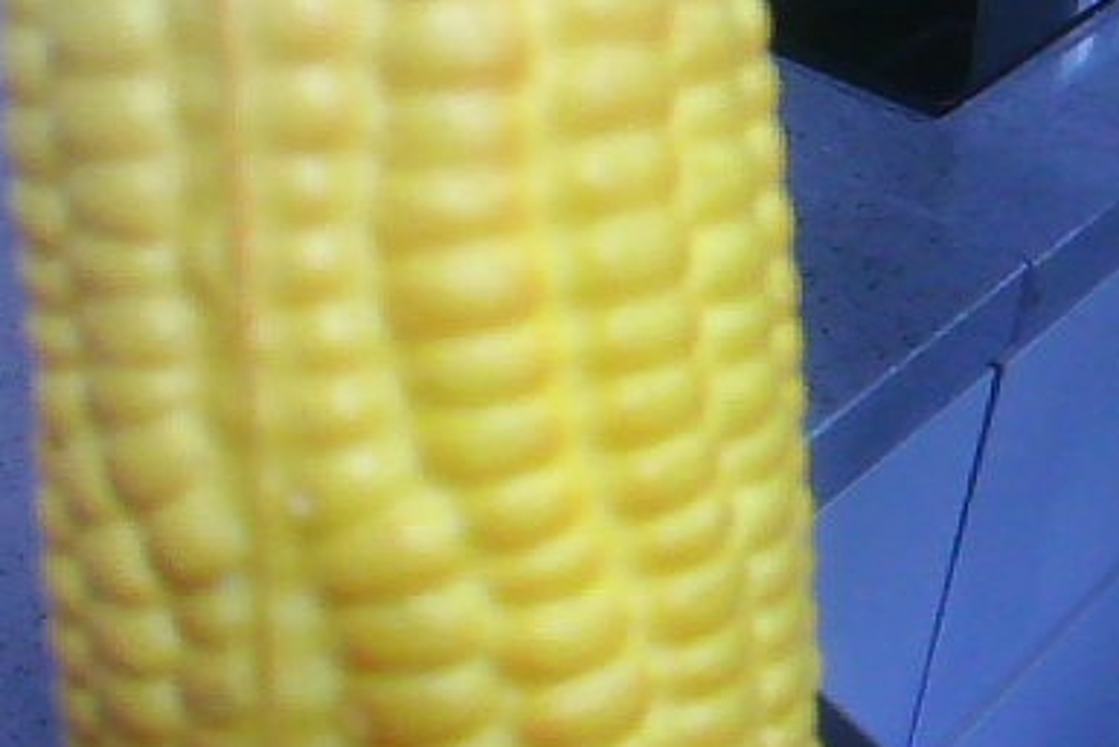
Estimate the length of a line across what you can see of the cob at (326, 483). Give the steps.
Real size ≈ 4.5 cm
Opposite edges: (43, 502), (808, 451)
Size in pixels = sqrt((808 - 43)^2 + (502 - 451)^2) = 767 px
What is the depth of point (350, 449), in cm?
7.2
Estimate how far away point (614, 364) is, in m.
0.074
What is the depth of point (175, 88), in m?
0.069
